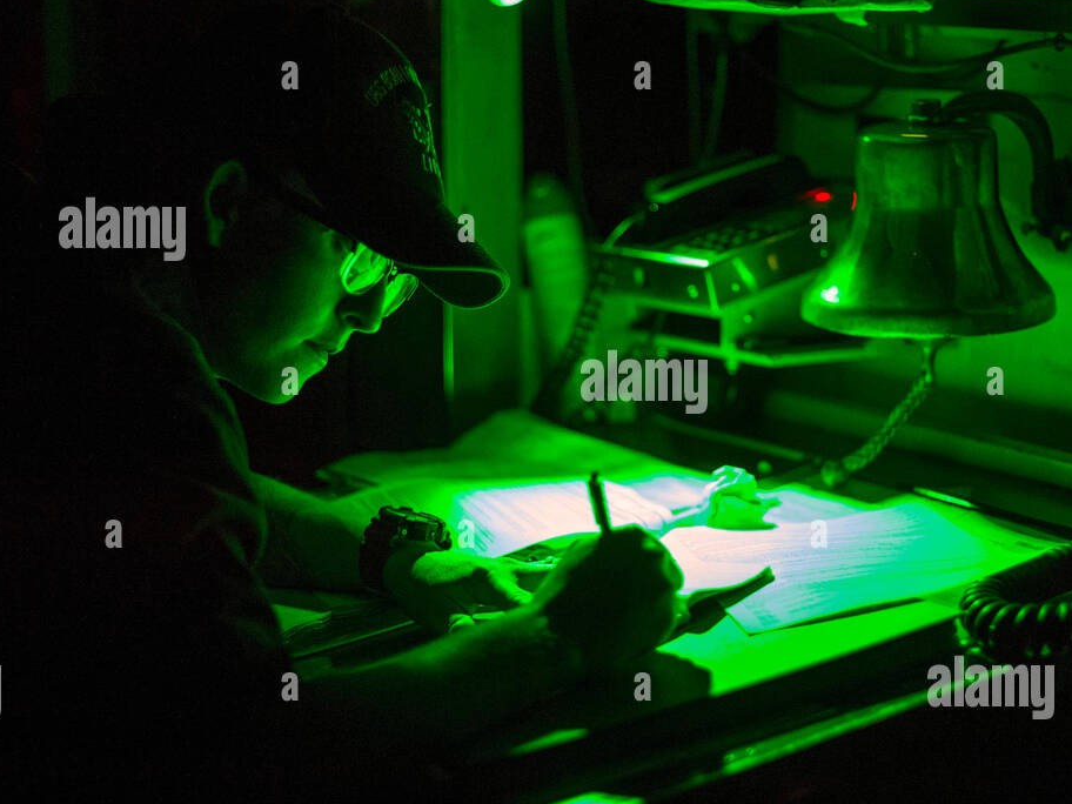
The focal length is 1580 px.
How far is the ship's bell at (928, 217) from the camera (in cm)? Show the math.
Opposite edges: (801, 302), (1055, 302)
Real size ~ 25.1 cm
Size in the image = 1055 - 801 = 254 px
Depth = focal length * real size / size in the image = 1580 * 25.1 / 254 = 156.1 cm
